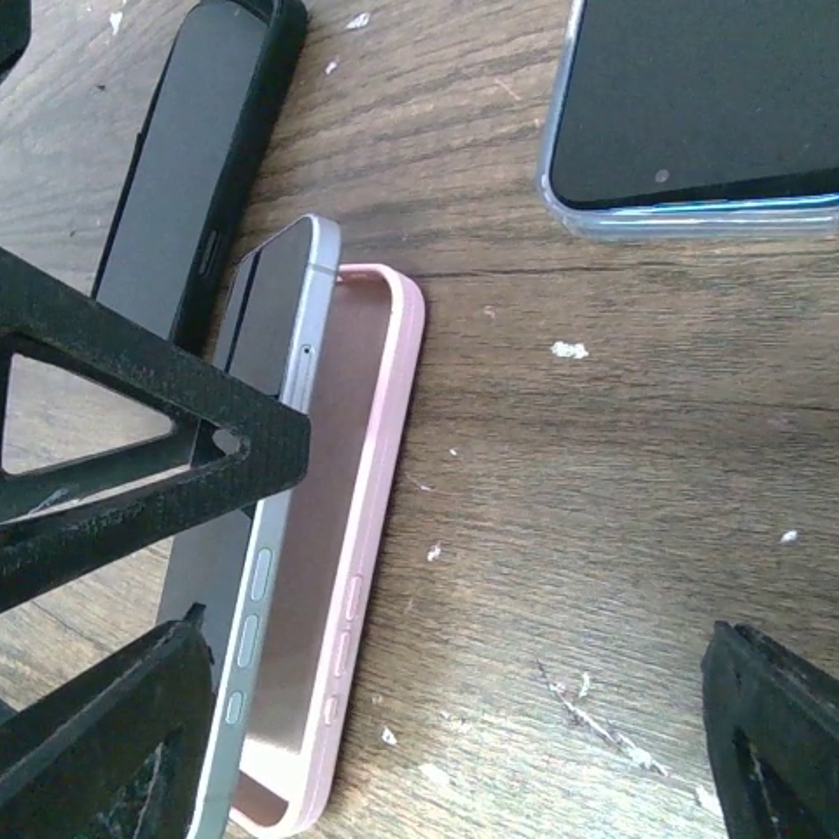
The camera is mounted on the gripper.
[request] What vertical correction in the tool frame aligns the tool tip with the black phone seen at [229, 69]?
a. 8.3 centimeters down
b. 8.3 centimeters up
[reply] b. 8.3 centimeters up
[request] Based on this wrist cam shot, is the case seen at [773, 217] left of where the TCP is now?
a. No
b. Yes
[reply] a. No
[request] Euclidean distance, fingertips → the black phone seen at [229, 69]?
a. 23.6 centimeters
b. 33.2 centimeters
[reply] a. 23.6 centimeters
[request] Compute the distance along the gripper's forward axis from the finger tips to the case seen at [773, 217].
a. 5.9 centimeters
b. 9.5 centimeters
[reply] a. 5.9 centimeters
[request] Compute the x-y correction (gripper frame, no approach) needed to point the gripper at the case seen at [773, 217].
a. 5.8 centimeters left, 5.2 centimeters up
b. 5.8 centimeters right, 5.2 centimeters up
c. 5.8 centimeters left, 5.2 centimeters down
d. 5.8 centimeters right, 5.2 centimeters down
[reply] b. 5.8 centimeters right, 5.2 centimeters up
